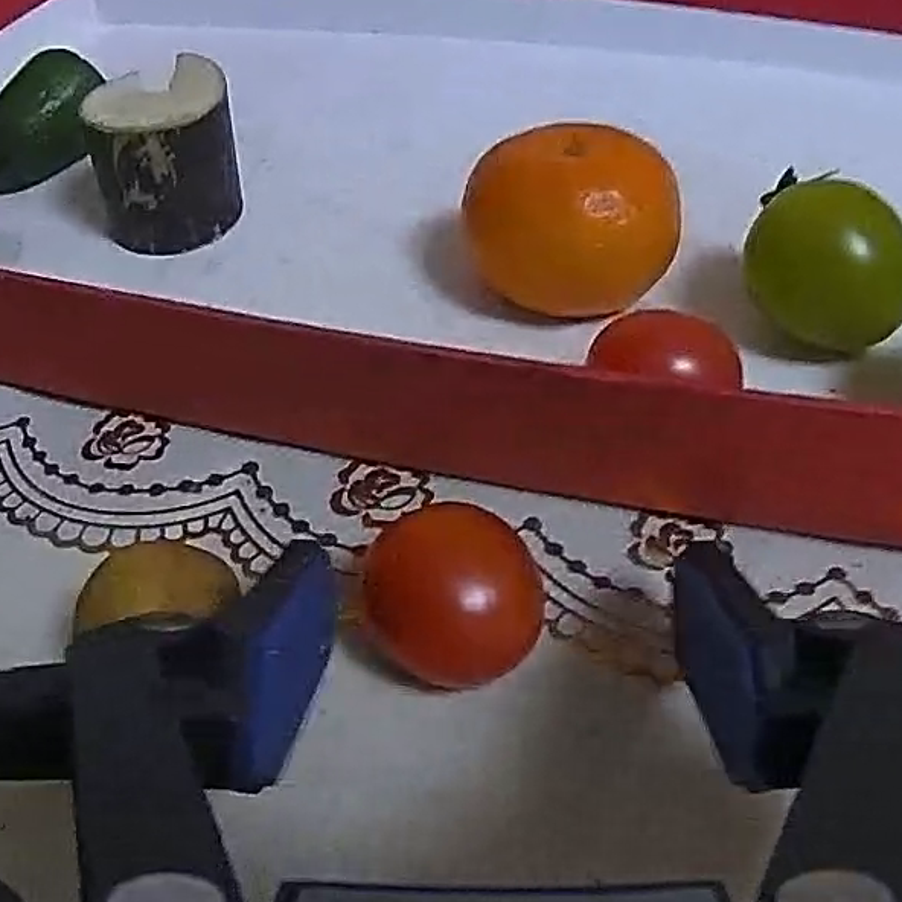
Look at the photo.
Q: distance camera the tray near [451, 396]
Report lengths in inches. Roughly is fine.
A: 7 inches
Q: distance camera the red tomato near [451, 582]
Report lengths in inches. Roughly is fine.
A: 6 inches
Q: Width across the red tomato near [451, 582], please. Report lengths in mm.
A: 26 millimetres
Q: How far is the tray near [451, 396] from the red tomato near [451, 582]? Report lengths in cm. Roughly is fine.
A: 4 centimetres
